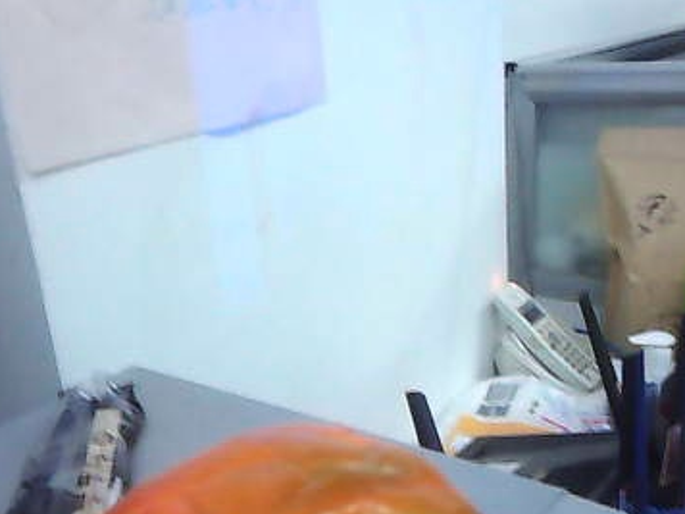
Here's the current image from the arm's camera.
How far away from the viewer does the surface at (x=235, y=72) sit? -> 0.681 metres from the camera.
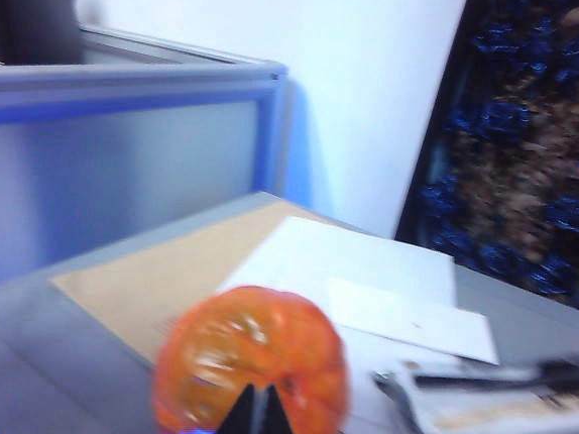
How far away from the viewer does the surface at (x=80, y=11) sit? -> 1.051 metres from the camera.
